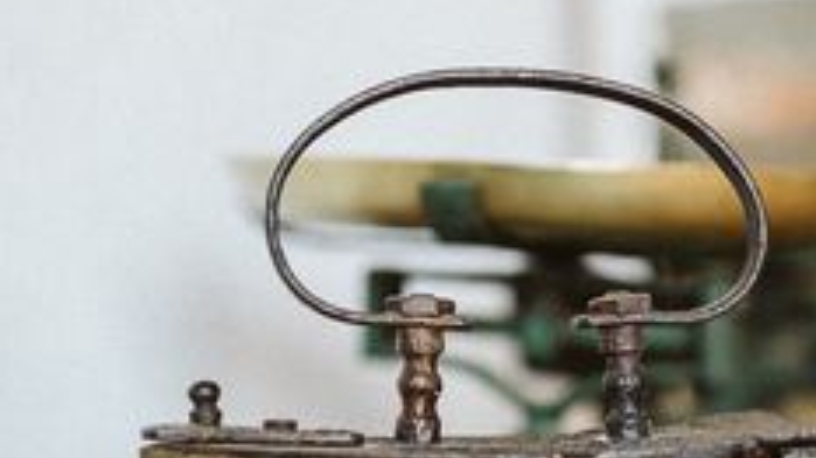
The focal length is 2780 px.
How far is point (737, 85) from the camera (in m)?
1.543
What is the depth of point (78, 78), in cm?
98.5
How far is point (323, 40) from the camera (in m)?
1.170
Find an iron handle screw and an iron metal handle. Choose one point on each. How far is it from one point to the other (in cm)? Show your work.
Iron handle screw: at (422, 361), depth ≈ 75.9 cm
Iron metal handle: at (530, 82), depth ≈ 77.0 cm
Gap in the image plane ≈ 8.3 cm
Depth gap = 77.0 - 75.9 = 1.1 cm
Straight-line distance = √(gap in the image plane² + depth gap²) = √(8.3² + 1.1²) = 8.4 cm
